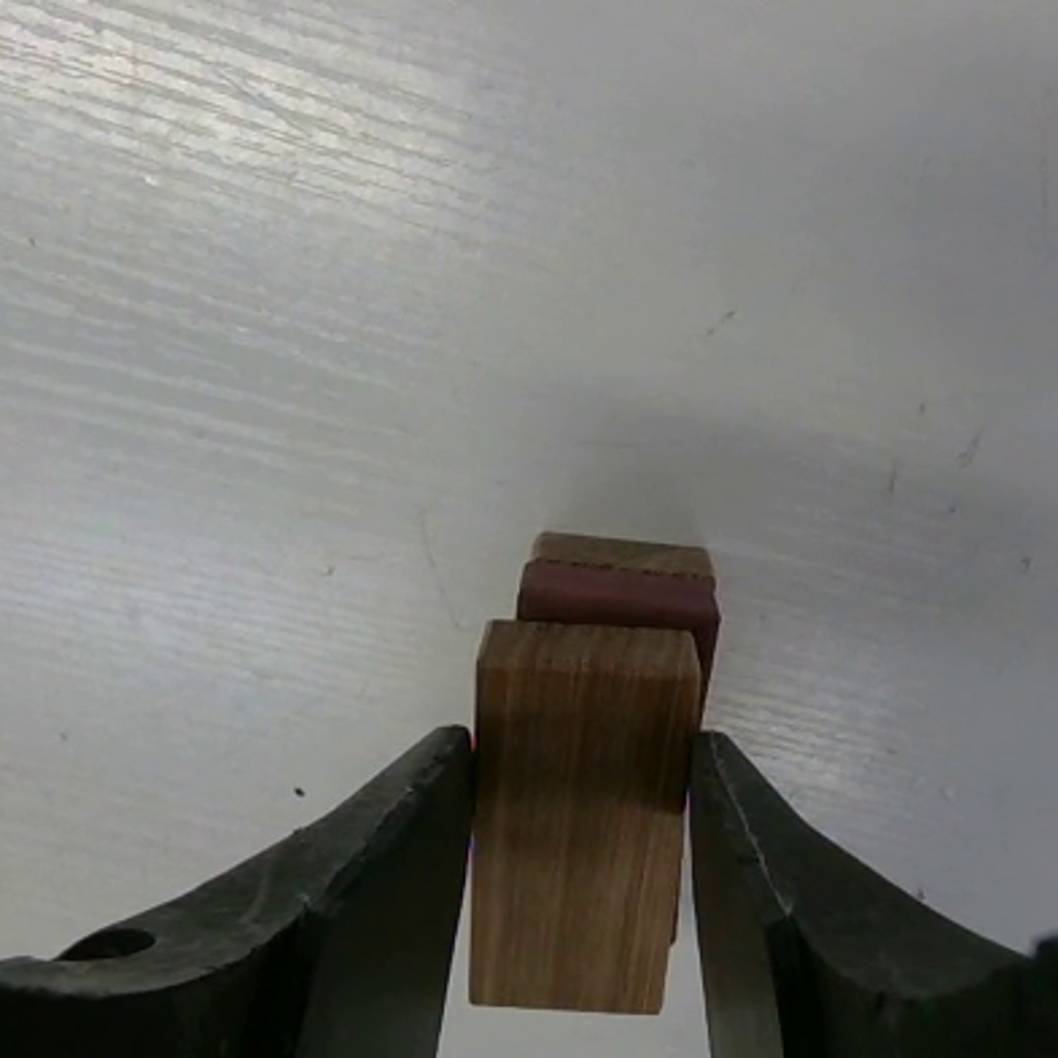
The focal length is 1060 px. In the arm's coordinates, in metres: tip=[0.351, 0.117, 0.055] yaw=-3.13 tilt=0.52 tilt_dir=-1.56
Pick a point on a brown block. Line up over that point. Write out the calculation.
Brown block: at (585, 709)
Going straight down, the gripper lands at: (577, 755)
Offset right in the picture: about 0.002 m
Offset up in the picture: about 0.011 m
Picture right, in the arm's axes = (cos(yaw), sin(yaw)) = (cos(-3.13), sin(-3.13)) = (-1.000, -0.012)
Picture up, in the arm's axes = (-sin(yaw), cos(yaw)) = (0.012, -1.000)
Move = offset right * picture right + offset up * picture up = 0.002 * (-1.000, -0.012) + 0.011 * (0.012, -1.000) = (-0.002, -0.011) m
New position = tip + move = (0.351, 0.117) + (-0.002, -0.011) = (0.349, 0.106) m
Distance to move = sqrt((-0.002)^2 + (-0.011)^2) = 0.011 m
Lined up already (within 0.02 m)? 0.011 < 0.02, so yes
